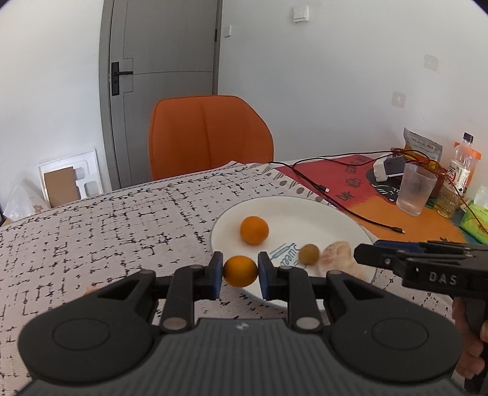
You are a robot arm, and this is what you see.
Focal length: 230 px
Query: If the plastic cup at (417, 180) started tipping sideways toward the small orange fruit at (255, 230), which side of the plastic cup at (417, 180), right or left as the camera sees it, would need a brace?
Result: Left
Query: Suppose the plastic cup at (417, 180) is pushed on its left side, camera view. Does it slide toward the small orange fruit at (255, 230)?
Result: No
